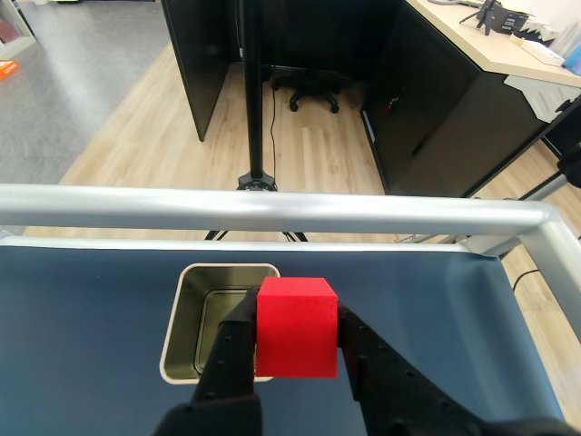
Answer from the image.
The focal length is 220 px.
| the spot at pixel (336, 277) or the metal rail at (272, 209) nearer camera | the metal rail at (272, 209) |
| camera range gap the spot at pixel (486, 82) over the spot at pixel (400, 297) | 61.5 centimetres |
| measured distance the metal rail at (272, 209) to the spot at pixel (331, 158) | 162.4 centimetres |
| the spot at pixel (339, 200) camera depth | 23.2 centimetres |
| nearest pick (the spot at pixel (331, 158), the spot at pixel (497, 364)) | the spot at pixel (497, 364) |
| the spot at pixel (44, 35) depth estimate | 209.8 centimetres |
